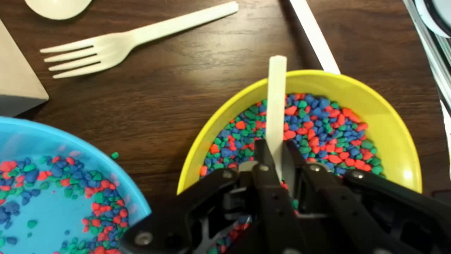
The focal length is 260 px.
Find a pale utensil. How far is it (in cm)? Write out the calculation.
Position in the image: (277, 95)
Opposite edges: (266, 116), (284, 117)
Apparent size = sqrt((284 - 266)^2 + (117 - 116)^2) = 18 px
Physical size ≈ 1.2 cm
Distance = focal length * physical size / apparent size = 260 * 1.2 / 18 = 17.3 cm
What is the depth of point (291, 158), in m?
0.14
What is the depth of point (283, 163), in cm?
16.1
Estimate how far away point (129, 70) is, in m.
0.20
